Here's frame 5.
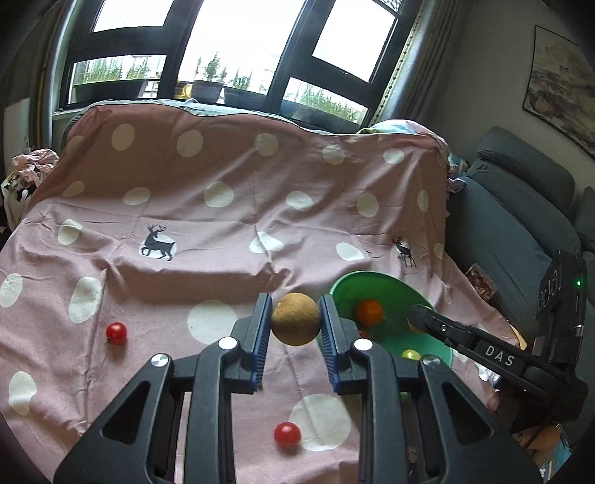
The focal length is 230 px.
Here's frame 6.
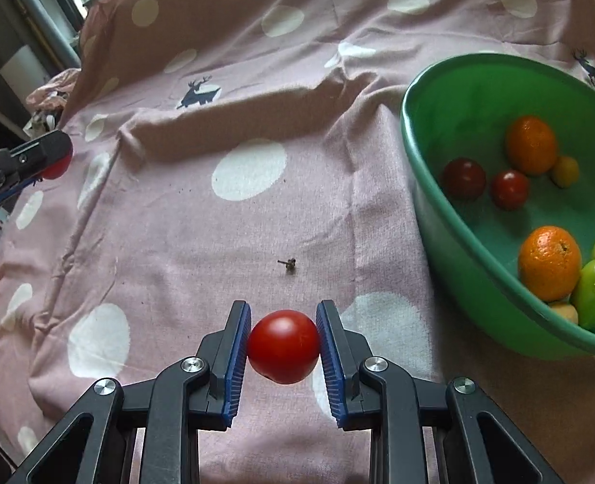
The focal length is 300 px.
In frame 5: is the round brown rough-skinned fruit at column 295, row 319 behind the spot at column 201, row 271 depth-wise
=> no
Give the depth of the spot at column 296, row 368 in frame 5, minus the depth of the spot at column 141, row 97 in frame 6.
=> -15.2 centimeters
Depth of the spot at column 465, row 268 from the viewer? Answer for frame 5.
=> about 59.8 centimeters
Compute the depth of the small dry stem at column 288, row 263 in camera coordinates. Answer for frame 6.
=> about 18.6 centimeters
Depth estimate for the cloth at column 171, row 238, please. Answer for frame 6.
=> about 22.7 centimeters
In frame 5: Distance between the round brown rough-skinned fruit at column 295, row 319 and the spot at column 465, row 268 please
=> about 73.4 centimeters
